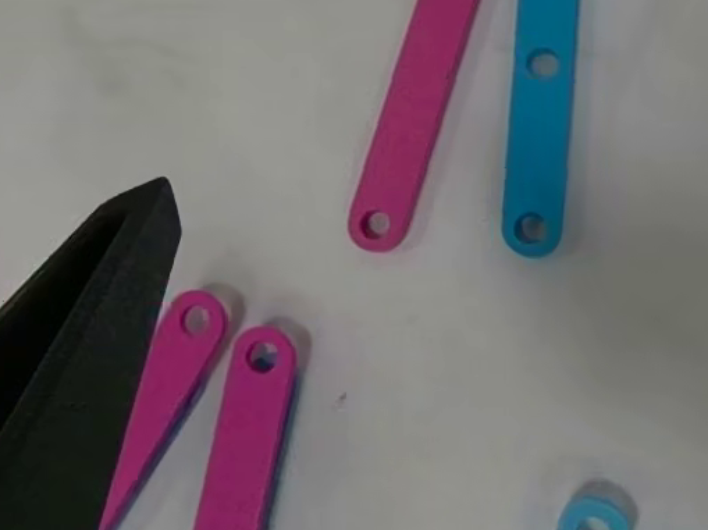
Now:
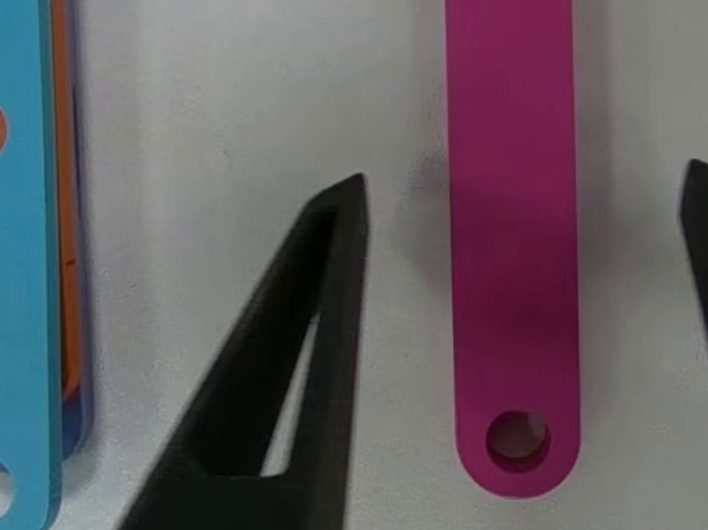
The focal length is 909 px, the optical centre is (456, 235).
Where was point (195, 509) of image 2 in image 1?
on the gripper
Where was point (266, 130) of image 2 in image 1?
out of view
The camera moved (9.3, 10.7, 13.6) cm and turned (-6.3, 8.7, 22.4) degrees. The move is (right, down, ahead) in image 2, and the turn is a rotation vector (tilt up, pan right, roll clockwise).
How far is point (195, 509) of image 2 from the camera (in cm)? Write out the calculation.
Same point in image 1: it moves with the camera, so can't triangulate
Depth: about 8.7 cm
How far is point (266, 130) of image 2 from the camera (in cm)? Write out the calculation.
Same point in image 1: out of view, so can't triangulate
Depth: about 13.5 cm
